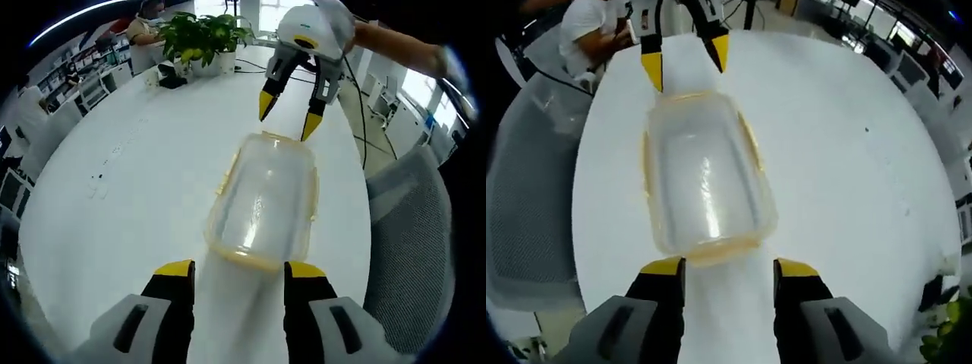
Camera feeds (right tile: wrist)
The depth of the side latch near column 749, row 136 is 259 millimeters.
From the lens, the container near column 707, row 174 is about 231 millimeters away.
Of the spot at column 856, row 199 and the spot at column 587, row 259, the one nearer the lens is the spot at column 587, row 259.
Seen from the camera, the spot at column 721, row 227 lies at a depth of 206 millimeters.
Compared with the spot at column 771, row 288, the spot at column 773, row 81 is farther from the lens by 140 millimeters.
The distance separating the spot at column 645, row 244 and the side latch near column 749, row 136 is roughly 206 millimeters.
The spot at column 645, row 244 appears at a camera distance of 192 millimeters.
